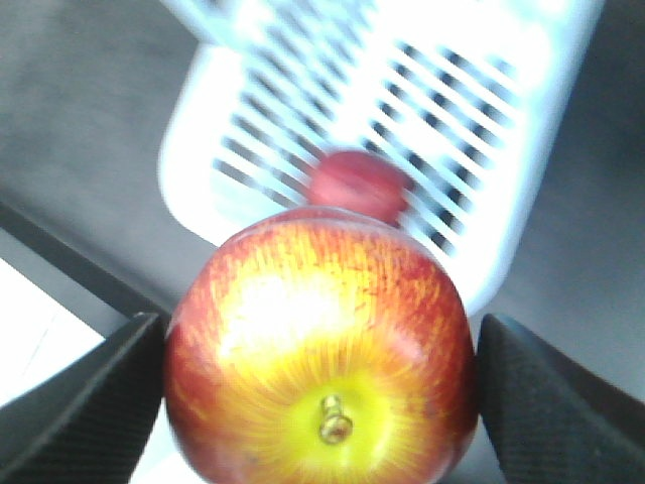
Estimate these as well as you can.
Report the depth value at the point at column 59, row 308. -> 0.500 m.
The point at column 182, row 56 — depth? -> 0.565 m.
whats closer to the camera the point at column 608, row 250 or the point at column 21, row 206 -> The point at column 608, row 250.
